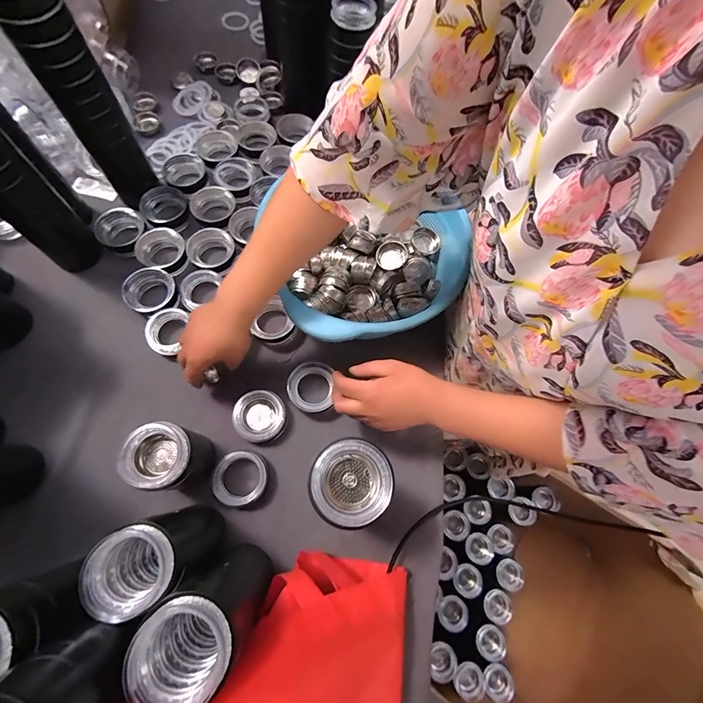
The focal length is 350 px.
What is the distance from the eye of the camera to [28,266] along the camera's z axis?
20.36 inches

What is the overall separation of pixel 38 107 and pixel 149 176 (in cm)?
25.3

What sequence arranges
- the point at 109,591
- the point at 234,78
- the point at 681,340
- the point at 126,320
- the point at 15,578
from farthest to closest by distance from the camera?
the point at 234,78 → the point at 126,320 → the point at 15,578 → the point at 109,591 → the point at 681,340

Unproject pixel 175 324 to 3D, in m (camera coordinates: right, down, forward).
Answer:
(-0.256, -0.039, 0.507)

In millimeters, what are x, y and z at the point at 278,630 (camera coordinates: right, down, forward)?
(-62, 236, 295)

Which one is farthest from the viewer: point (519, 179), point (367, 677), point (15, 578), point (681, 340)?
point (15, 578)

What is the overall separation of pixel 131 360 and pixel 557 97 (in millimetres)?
581

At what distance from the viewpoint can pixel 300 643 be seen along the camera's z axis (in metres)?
0.29

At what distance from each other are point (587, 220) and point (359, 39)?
471 millimetres

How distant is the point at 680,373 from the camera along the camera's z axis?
19.9cm

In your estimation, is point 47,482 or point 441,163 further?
point 47,482

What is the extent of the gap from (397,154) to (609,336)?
206mm

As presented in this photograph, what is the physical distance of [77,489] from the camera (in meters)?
0.46

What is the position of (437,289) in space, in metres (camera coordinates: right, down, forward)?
(0.125, -0.090, 0.508)

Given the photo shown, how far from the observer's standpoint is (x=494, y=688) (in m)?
0.72

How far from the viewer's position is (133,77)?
63.8 cm

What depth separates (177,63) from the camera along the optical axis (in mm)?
802

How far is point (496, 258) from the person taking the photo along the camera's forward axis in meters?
0.27

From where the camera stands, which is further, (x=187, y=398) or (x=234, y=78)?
(x=234, y=78)

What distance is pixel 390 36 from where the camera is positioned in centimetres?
23.0

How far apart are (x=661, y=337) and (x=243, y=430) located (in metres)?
0.42

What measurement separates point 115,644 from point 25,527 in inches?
11.37

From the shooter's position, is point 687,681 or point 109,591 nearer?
point 109,591
